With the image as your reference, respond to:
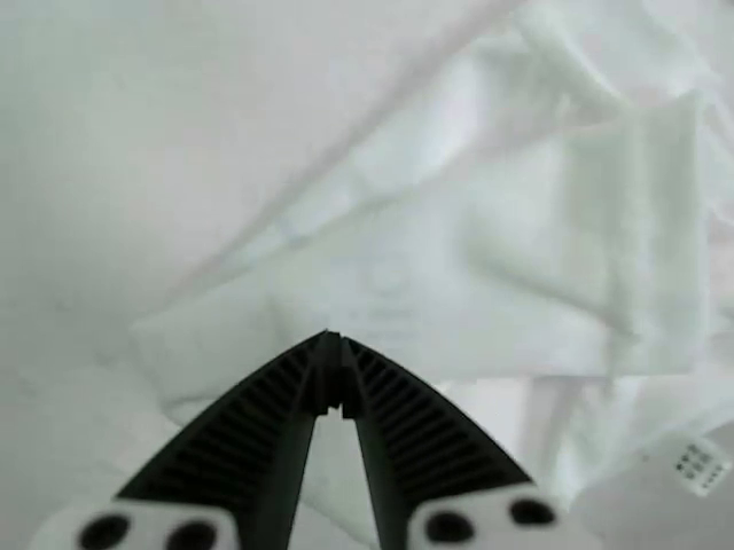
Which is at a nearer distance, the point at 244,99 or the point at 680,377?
the point at 244,99

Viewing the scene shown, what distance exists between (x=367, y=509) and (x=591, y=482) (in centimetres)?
8.7

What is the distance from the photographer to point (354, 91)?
0.149 meters

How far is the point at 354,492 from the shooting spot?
203 millimetres

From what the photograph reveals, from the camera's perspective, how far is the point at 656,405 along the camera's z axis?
0.186 meters

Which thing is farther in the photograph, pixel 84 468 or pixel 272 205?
pixel 84 468

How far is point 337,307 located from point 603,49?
4.32 inches

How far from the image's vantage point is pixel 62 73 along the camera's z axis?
5.86 inches

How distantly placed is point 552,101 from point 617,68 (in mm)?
19

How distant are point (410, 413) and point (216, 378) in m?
0.105

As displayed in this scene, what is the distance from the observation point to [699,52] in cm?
14.4

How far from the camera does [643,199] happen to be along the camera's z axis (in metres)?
0.160

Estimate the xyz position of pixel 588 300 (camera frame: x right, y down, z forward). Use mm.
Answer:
(74, 9, 172)

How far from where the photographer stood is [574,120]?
0.152 meters

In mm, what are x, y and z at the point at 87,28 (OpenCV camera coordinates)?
(-78, -69, 144)

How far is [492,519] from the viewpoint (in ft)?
0.248

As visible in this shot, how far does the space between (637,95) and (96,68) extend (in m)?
0.154

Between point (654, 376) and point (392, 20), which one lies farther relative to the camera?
point (654, 376)

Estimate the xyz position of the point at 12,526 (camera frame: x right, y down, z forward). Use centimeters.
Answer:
(-14.6, 10.4, 21.1)

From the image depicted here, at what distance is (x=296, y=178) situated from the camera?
15.9 cm

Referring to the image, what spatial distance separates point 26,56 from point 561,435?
21.2 centimetres
